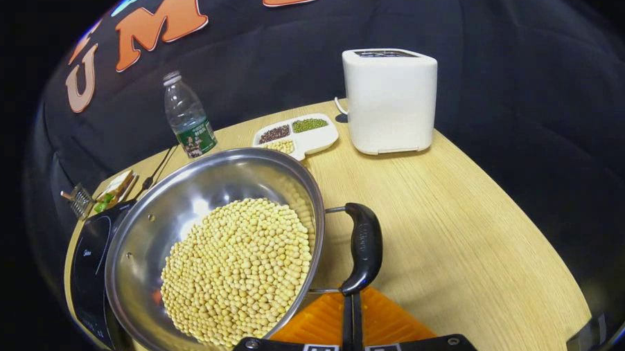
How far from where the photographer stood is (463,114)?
0.580m

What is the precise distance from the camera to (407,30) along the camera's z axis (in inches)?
19.00

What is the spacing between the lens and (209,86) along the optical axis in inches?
21.51

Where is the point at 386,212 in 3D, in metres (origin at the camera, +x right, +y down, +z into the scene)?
(0.078, 0.044, 0.224)

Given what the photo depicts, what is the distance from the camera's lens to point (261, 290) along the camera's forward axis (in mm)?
168

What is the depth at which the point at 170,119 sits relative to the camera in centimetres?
28.2

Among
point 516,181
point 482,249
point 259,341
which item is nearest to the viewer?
point 259,341

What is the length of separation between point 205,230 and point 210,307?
11.1 cm

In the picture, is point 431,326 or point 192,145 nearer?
point 431,326

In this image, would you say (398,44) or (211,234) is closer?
(211,234)

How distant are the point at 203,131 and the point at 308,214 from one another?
0.235 metres

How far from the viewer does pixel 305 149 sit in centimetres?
34.8

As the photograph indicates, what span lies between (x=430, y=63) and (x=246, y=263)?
32.5cm

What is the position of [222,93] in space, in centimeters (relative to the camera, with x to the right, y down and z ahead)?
(-27.0, -26.8, 56.7)

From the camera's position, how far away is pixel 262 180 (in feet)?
0.865

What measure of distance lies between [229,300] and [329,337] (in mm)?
133

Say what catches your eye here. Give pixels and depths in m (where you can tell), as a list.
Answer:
- black induction cooktop (83, 261)
- steel pot (140, 239)
- water bottle (185, 115)
- white toaster (389, 101): 0.246 m
- wooden table (459, 239): 0.170 m

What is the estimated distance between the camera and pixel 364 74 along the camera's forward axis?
230 millimetres
